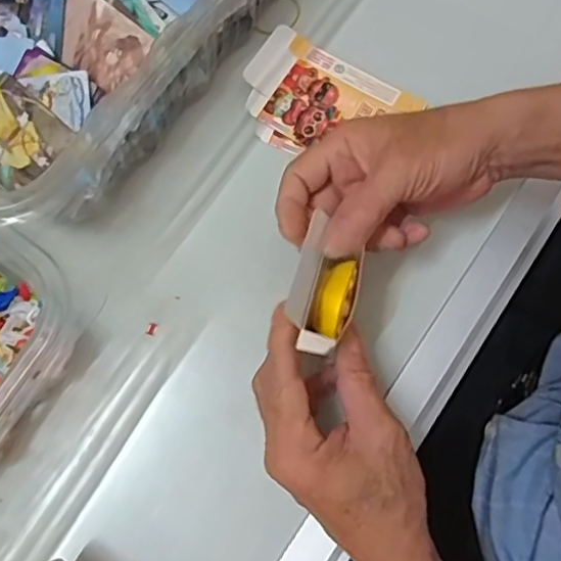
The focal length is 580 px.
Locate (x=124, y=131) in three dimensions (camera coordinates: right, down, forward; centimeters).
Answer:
(-11.1, -10.7, 38.9)

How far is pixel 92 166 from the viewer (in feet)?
1.272

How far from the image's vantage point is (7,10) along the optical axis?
0.393 m

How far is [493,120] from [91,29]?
27.7cm

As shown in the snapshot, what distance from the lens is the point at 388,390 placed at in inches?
16.62

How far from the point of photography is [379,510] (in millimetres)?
334

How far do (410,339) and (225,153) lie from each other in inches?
7.77

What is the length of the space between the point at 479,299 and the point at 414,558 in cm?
20.4

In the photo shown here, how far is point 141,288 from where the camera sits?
42.8 cm

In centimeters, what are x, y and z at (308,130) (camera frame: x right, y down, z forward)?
(2.0, -12.4, 45.4)

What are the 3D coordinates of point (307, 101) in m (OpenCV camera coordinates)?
(0.020, -0.149, 0.458)

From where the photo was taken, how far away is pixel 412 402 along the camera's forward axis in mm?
431

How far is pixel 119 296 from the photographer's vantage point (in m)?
0.424

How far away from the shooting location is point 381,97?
0.463 metres

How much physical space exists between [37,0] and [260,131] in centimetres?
19.3

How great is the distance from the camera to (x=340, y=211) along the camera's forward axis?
340 millimetres
